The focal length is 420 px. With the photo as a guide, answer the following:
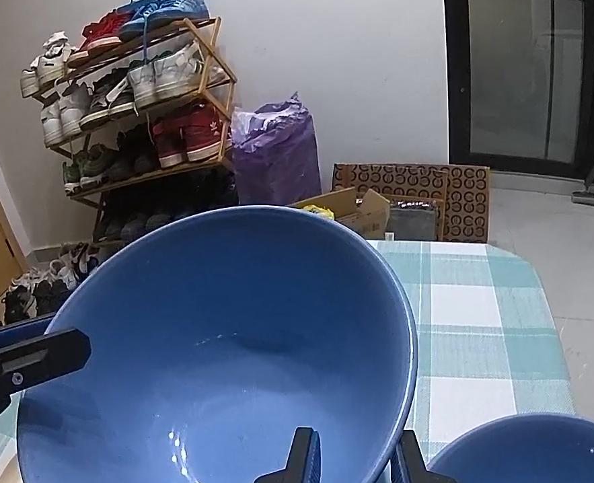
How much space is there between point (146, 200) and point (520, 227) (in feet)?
4.656

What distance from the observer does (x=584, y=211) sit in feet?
5.123

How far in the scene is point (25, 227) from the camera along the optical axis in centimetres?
198.0

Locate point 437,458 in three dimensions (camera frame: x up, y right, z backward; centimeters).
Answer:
(-11.3, 7.3, -18.6)

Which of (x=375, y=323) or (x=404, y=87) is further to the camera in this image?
(x=404, y=87)

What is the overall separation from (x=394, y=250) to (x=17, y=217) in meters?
2.204

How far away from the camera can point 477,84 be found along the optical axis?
5.484 ft

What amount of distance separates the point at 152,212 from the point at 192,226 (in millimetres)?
1271

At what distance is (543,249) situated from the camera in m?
1.316

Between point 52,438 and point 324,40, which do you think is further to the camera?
point 324,40

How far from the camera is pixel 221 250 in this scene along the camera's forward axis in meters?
0.209

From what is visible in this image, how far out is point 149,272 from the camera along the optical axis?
0.679 feet

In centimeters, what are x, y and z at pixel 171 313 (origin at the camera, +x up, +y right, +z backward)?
(-3.6, -6.8, -21.3)

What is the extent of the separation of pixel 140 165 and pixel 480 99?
144.1 centimetres

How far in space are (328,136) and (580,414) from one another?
1.071m

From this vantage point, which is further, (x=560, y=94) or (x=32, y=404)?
(x=560, y=94)

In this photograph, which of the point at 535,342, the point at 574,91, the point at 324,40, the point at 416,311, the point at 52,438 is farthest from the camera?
the point at 574,91

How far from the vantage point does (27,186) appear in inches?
72.07

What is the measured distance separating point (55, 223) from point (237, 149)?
1.398 metres

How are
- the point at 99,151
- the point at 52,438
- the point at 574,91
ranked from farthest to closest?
the point at 574,91
the point at 99,151
the point at 52,438

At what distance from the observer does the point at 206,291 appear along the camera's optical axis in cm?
21.4

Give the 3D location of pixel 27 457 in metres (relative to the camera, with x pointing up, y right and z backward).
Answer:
(-0.078, -0.116, -0.127)

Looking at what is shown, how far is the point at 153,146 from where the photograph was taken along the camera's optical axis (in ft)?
4.113
